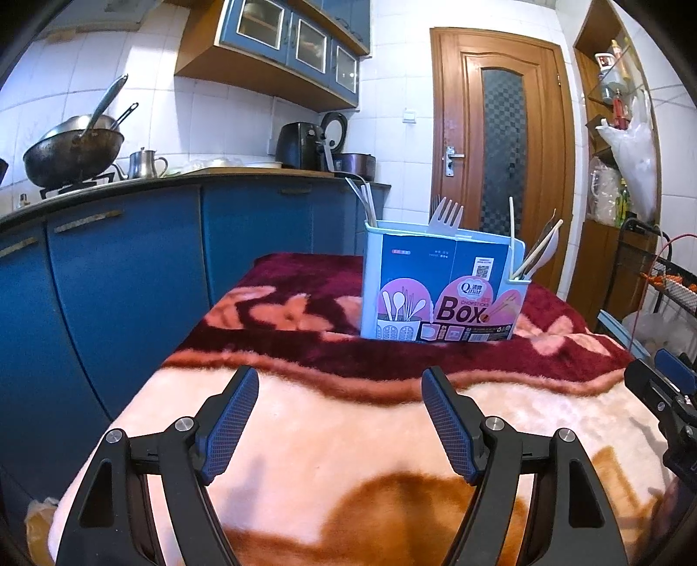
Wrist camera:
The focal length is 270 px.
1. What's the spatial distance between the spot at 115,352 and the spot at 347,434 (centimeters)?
55.3
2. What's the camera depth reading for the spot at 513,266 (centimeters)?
27.9
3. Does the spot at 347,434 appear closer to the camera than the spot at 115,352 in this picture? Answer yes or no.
Yes.
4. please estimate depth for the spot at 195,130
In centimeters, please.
86.9
